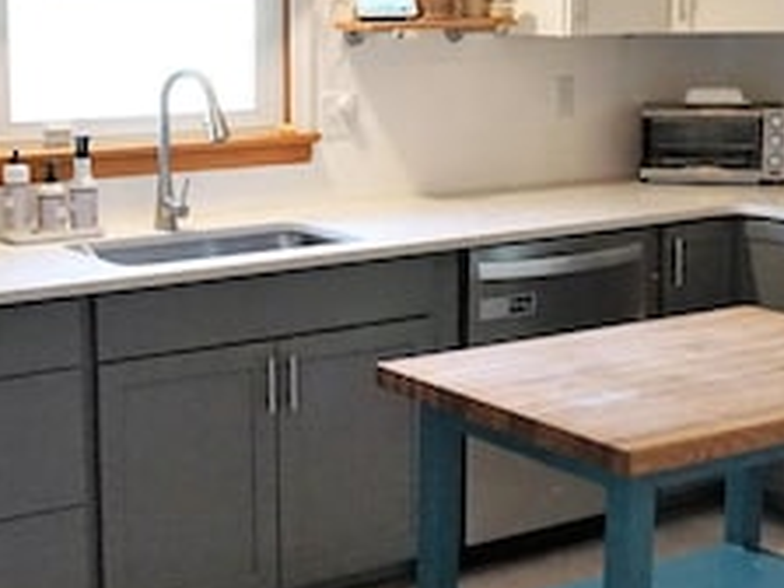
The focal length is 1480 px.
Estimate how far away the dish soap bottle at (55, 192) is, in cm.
359.2
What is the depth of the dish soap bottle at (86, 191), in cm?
362.9
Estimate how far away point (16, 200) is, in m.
3.580
